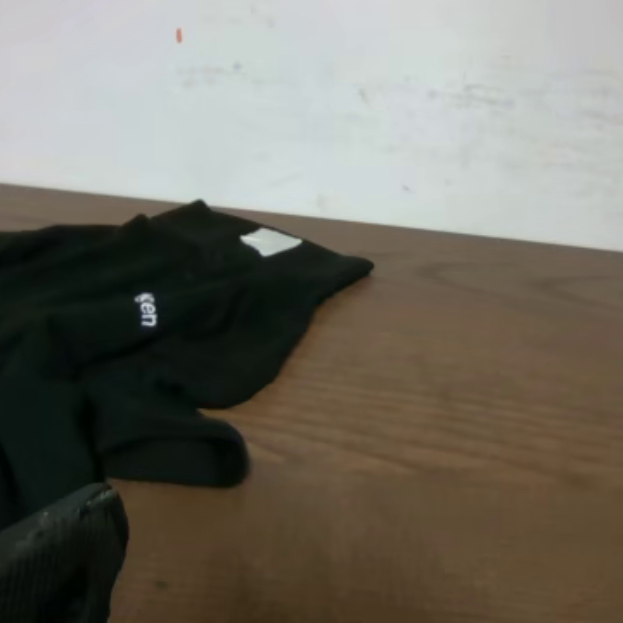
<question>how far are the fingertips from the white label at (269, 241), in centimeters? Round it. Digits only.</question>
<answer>44</answer>
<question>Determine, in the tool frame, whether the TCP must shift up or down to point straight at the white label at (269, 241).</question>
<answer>down</answer>
